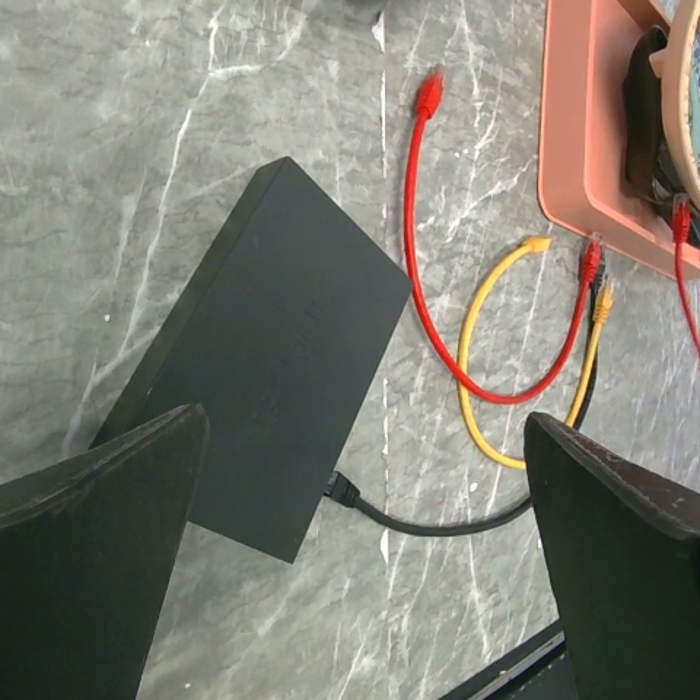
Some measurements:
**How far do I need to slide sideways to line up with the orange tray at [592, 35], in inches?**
Right: 6.4 inches.

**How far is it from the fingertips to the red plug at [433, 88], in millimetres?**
Approximately 270 millimetres.

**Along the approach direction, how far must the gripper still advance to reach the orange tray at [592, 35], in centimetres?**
Approximately 39.4 centimetres.

